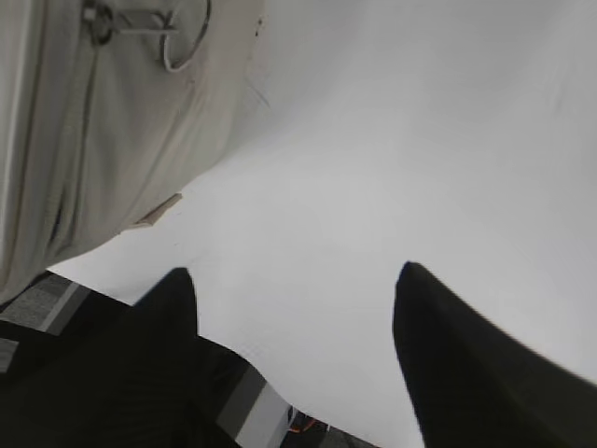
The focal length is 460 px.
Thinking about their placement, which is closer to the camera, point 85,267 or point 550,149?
point 550,149

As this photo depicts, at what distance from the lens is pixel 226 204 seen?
261mm

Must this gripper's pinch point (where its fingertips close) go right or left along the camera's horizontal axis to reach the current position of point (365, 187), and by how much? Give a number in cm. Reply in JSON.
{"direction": "right", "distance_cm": 3.5}

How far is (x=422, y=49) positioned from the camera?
20.9cm

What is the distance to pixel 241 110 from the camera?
9.43 inches

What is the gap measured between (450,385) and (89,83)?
4.28 inches

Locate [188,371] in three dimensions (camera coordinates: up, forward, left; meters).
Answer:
(-0.041, 0.114, 0.028)

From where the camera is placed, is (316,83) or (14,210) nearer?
(14,210)

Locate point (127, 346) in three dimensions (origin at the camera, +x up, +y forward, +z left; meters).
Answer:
(-0.025, 0.082, 0.031)

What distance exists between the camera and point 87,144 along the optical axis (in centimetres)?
12.9

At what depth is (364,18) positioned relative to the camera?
0.21 metres

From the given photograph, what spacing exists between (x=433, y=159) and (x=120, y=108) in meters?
0.15

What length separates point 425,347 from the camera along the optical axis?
0.10 meters

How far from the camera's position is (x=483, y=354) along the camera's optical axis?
7.8 cm

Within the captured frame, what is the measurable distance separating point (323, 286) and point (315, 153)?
0.258 ft

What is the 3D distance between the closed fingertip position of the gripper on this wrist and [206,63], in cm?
11.2

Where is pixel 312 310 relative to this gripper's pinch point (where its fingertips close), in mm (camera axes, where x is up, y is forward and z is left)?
(-36, 152, -8)

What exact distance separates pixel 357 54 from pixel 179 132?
0.09m

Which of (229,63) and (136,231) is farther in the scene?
(136,231)

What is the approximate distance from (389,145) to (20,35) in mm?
167

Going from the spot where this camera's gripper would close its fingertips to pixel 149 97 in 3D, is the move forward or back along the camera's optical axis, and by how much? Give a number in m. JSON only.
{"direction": "forward", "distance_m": 0.031}

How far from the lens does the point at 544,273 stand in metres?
0.23

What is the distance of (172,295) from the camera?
100 millimetres

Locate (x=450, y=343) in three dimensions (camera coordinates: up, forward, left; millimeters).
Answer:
(-25, 84, -27)

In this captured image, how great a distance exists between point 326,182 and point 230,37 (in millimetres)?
86

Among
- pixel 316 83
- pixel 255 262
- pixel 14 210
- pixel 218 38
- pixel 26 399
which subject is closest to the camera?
pixel 26 399

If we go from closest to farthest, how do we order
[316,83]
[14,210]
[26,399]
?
[26,399] → [14,210] → [316,83]
